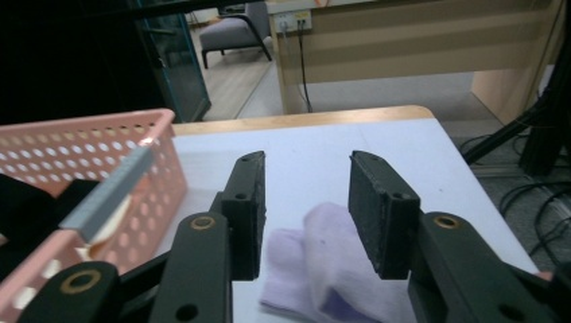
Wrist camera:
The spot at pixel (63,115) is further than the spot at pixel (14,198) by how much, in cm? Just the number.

113.0

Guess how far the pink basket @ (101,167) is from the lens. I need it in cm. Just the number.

29.8

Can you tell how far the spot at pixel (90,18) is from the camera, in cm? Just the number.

108.9

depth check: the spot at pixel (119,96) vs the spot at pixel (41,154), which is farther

spot at pixel (119,96)

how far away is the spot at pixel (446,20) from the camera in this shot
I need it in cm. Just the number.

127.1

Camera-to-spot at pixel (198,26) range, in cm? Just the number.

393.3

